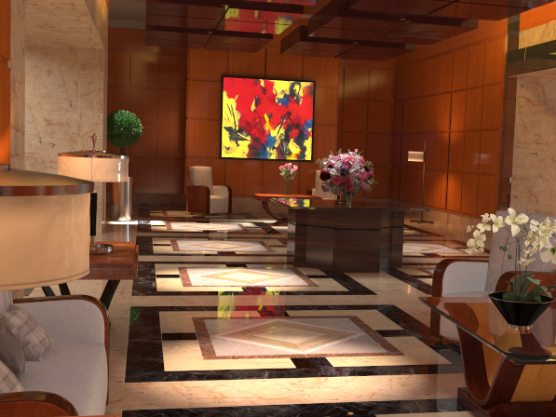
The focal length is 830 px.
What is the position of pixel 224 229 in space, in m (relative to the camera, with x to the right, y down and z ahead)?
(-0.88, 0.35, 13.91)

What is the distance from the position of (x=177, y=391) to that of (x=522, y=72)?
33.5ft

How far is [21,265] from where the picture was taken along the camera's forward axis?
4.58 feet

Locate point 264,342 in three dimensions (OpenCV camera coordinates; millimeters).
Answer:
(-90, 940, 5811)

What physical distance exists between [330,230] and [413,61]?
1054 centimetres

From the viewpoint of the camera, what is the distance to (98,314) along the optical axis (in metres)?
4.14

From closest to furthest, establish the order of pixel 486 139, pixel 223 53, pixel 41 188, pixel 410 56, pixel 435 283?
pixel 41 188 → pixel 435 283 → pixel 486 139 → pixel 223 53 → pixel 410 56

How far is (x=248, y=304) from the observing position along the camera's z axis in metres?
7.20

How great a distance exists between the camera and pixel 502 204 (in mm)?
13997

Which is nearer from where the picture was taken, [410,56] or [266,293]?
[266,293]

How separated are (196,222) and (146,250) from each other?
4221mm

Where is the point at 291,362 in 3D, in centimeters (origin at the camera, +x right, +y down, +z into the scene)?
(9, 98, 526)

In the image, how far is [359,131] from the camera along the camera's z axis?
66.6ft

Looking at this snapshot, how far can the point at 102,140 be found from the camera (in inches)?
497

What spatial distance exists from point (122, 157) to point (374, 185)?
15.3 metres

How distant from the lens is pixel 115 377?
4.85 metres

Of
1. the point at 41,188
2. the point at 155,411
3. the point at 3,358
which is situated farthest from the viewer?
the point at 155,411

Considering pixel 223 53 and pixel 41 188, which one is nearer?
pixel 41 188

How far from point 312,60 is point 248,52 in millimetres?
1380

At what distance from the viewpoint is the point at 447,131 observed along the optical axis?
1667 centimetres

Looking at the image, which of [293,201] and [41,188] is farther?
[293,201]

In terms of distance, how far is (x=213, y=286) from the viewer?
8136mm

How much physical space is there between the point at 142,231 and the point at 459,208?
246 inches
